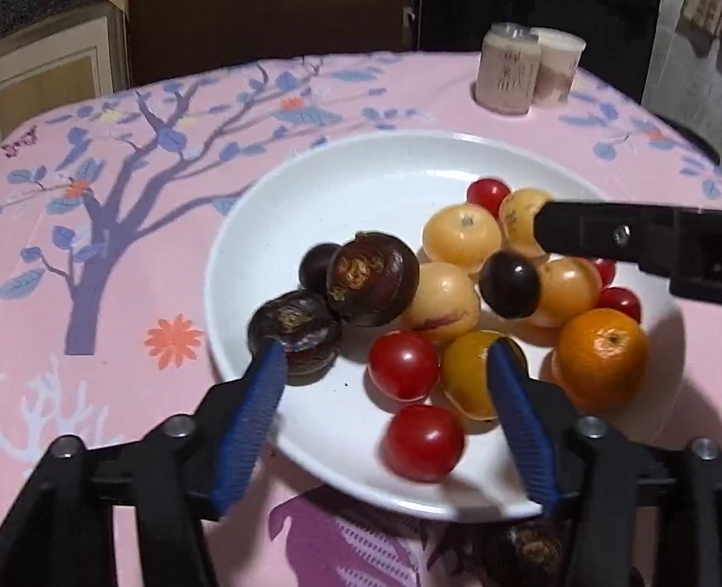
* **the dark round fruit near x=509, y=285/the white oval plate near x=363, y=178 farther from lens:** the white oval plate
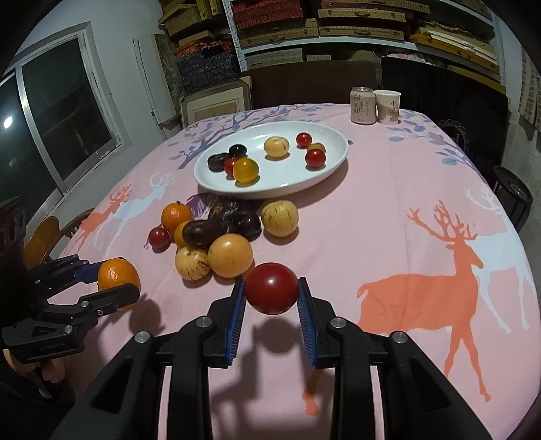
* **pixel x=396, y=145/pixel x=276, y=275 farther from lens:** pixel x=396, y=145
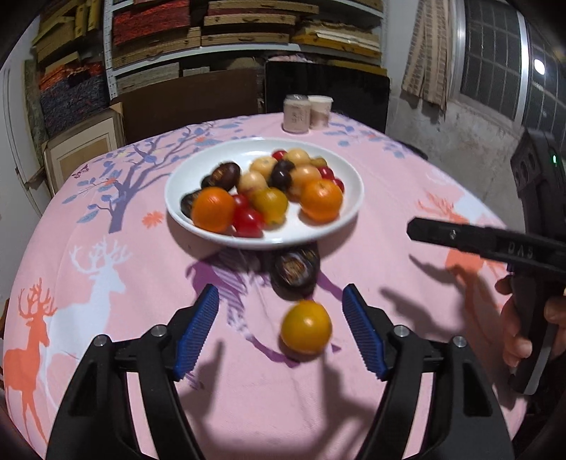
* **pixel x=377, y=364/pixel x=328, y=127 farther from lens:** pixel x=328, y=127
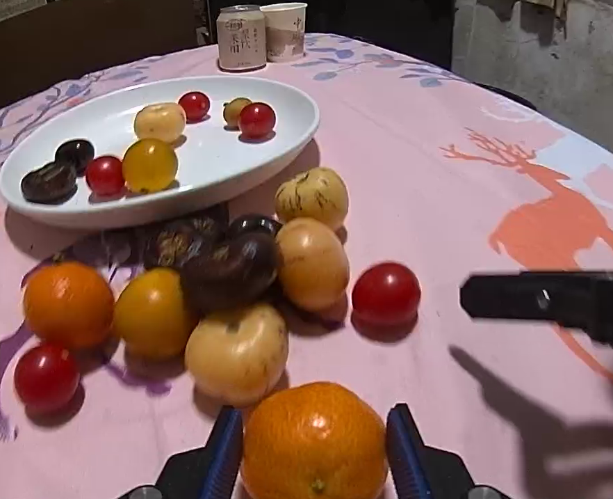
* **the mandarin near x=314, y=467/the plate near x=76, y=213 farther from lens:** the plate
